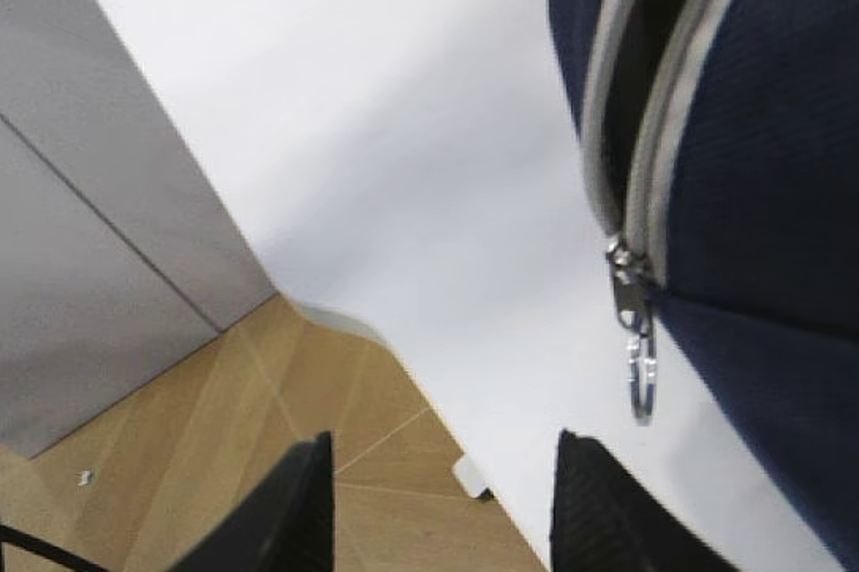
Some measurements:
For 'the gripper does not have the zipper slider at (627, 269) on its ___ side' to be inaccurate in the camera view, which word goes in the blank, left or right?
A. left B. right
-> B
Drag the bag at (761, 114) horizontally toward the nearest side edge of the frame. Which of its sides is at the front, left or right?
A. right B. left
-> A
